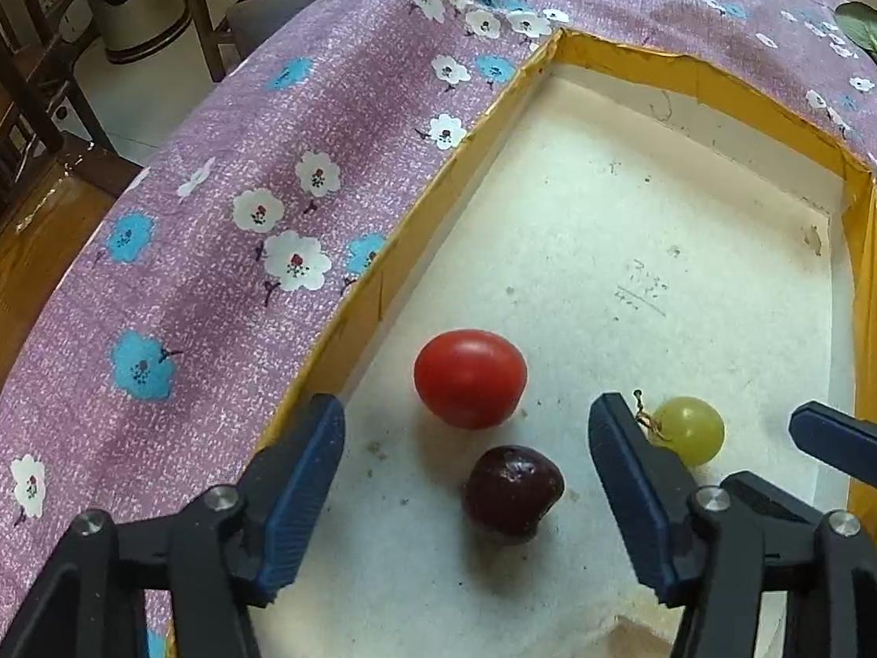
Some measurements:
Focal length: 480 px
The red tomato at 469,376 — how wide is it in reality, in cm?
3.2 cm
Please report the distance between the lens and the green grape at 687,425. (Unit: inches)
5.3 in
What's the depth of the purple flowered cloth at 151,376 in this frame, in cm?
13.1 cm
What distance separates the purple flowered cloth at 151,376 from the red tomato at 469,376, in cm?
10.4 cm
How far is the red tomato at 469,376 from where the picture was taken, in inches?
5.2 in
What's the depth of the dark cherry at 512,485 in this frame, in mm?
121 mm
